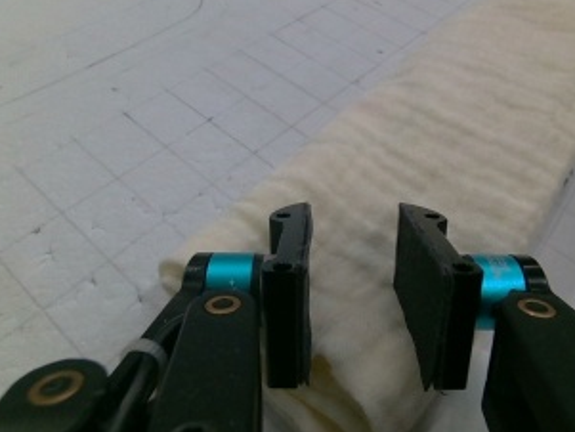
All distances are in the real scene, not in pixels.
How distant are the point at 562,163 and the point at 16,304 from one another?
0.185 metres

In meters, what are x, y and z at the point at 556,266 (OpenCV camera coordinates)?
(0.089, 0.017, 0.131)

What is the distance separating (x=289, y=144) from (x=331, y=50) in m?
0.066

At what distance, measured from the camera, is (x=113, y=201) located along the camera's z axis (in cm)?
13.7

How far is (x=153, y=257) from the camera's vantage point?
0.126 metres

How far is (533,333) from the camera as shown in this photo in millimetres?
61

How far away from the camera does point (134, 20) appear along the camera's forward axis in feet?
0.646

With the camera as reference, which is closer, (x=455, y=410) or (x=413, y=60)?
(x=455, y=410)

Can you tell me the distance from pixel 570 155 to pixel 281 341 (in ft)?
0.470

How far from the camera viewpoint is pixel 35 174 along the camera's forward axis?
0.141 metres

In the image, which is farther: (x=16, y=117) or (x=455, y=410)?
(x=16, y=117)

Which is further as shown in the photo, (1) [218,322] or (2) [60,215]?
(2) [60,215]

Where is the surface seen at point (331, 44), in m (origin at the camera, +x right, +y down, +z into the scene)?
(0.021, -0.082, 0.197)

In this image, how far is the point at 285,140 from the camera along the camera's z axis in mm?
158

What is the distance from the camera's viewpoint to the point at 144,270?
0.123 metres

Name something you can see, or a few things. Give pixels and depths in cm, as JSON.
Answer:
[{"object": "folded cloth", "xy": [444, 171], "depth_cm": 13.3}]

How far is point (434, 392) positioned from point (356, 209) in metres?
0.050

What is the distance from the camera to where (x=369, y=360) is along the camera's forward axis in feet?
0.288
